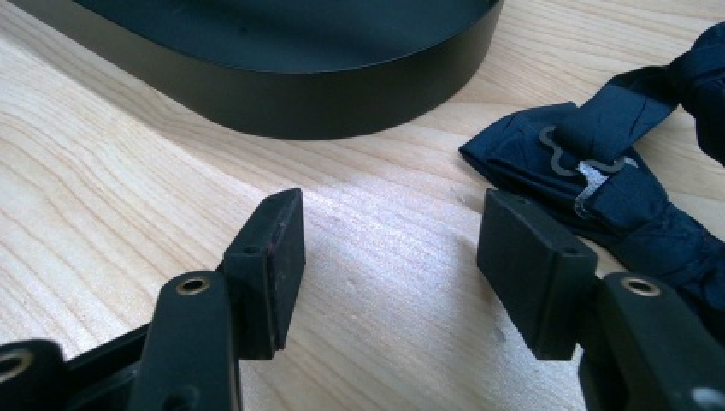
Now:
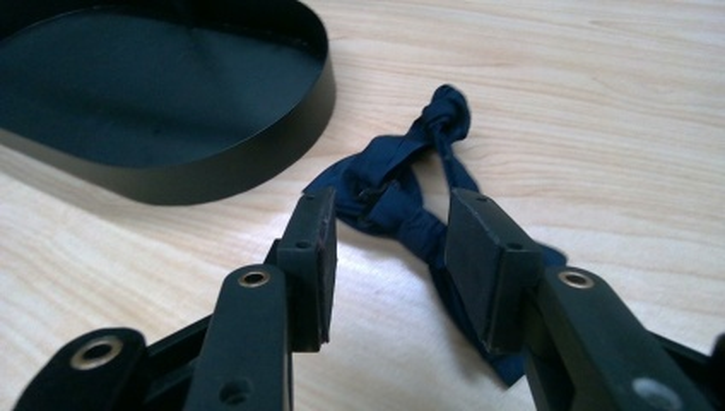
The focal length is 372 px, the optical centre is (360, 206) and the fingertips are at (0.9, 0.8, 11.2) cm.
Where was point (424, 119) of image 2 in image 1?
[683, 71]
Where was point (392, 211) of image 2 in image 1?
[632, 205]
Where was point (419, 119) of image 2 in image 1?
[651, 72]
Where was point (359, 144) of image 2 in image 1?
[532, 96]
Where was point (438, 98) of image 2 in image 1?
[714, 42]
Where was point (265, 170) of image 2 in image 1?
[399, 109]
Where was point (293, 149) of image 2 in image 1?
[439, 88]
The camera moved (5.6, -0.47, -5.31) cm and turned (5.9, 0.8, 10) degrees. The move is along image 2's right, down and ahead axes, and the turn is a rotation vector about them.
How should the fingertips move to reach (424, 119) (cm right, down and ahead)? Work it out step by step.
Same point in image 1: (683, 71)
Lens distortion: small
Corrected for the turn = (683, 71) rotated by (-5.9, -0.8, -10) degrees = (639, 64)
Disparity in x = 639 - 424 = 215 px
Pixels from centre = 639 - 360 = 279 px
Depth = (focal length * move right - pixels from centre * move ahead) / disparity = (372 * 5.6 - 279 * (-5.31)) / 215 = (2083.2 - (-1481.49)) / 215 = 3564.69 / 215 = 16.6 cm
Right of the camera = (x - centre x) * depth / focal length = (424 - 360) * 16.6 / 372 = 2.9 cm
Down from the camera = (y - centre y) * depth / focal length = (119 - 206) * 16.6 / 372 = -3.9 cm
From the fingertips = (right, down, depth) - fingertips = (2.9, -3.9, 16.6) - (0.9, 0.8, 11.2) = (2.0, -4.7, 5.4) cm
Between the fingers? no
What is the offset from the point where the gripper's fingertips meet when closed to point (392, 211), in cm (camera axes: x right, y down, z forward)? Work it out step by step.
Same point in image 1: (632, 205)
Lens distortion: small
Corrected for the turn = (632, 205) rotated by (-5.9, -0.8, -10) degrees = (623, 197)
Disparity in x = 623 - 392 = 231 px
Pixels from centre = 623 - 360 = 263 px
Depth = (focal length * move right - pixels from centre * move ahead) / disparity = (372 * 5.6 - 263 * (-5.31)) / 231 = (2083.2 - (-1396.53)) / 231 = 3479.73 / 231 = 15.1 cm
Right of the camera = (x - centre x) * depth / focal length = (392 - 360) * 15.1 / 372 = 1.3 cm
Down from the camera = (y - centre y) * depth / focal length = (211 - 206) * 15.1 / 372 = 0.2 cm
From the fingertips = (right, down, depth) - fingertips = (1.3, 0.2, 15.1) - (0.9, 0.8, 11.2) = (0.4, -0.6, 3.9) cm
Between the fingers? no
